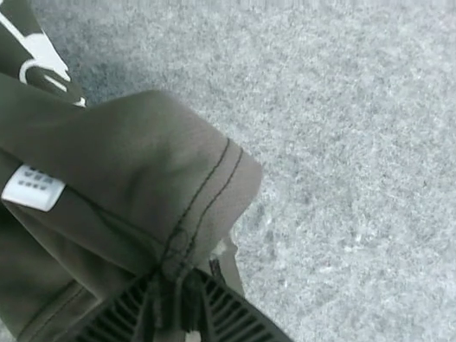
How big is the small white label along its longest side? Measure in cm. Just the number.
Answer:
1.9
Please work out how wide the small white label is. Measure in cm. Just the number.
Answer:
1.3
